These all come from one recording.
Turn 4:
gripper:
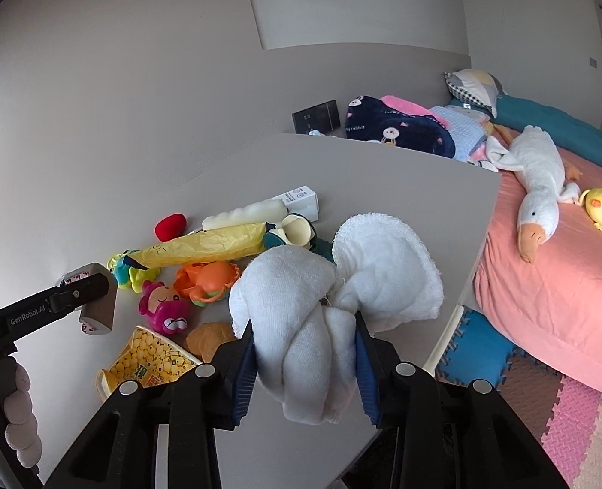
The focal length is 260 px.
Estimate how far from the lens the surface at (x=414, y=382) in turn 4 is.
0.066 m

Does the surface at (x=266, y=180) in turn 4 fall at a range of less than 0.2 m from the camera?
nope

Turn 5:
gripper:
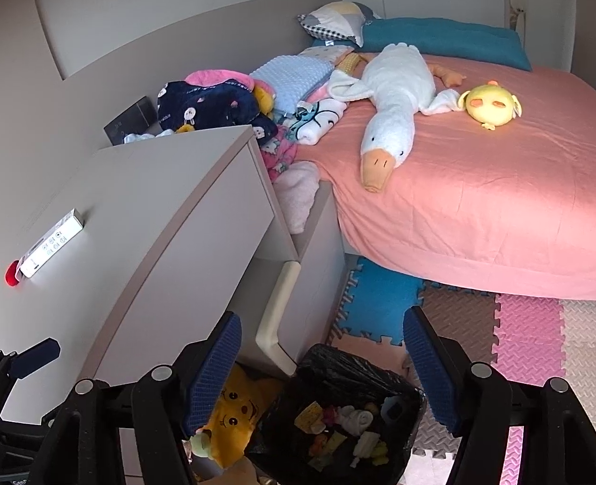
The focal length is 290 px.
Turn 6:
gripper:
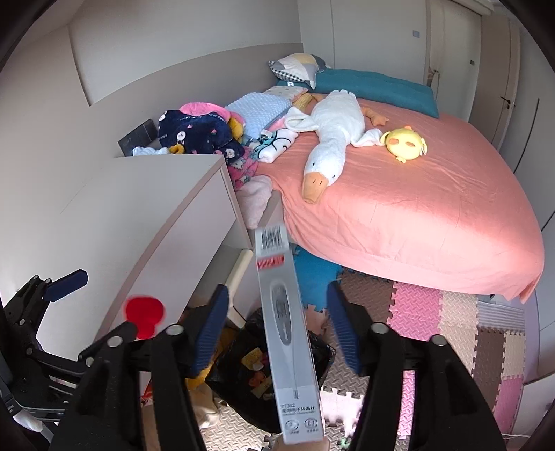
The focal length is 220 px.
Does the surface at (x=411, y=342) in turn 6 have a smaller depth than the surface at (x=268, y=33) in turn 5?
yep

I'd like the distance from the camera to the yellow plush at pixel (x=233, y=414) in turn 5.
0.715 m

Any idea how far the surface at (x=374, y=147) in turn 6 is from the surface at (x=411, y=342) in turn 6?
1.008 m

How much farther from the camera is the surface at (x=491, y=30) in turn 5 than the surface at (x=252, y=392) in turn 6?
0.481 m

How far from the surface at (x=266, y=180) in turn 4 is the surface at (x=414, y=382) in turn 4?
0.373 m

